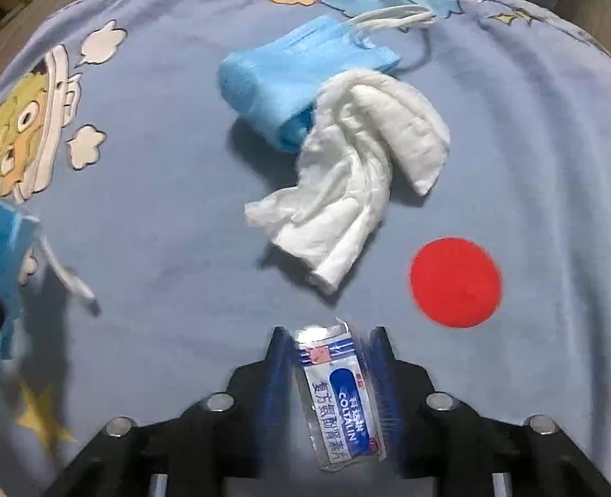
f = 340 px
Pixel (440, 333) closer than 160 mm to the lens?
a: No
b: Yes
b
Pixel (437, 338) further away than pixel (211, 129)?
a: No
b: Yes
a
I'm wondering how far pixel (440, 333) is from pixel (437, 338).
2 mm.
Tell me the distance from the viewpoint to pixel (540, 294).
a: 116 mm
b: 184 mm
a
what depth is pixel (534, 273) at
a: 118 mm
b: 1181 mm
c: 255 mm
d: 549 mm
a
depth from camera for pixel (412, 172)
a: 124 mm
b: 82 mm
a
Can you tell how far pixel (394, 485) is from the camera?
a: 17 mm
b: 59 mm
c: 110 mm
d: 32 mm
c
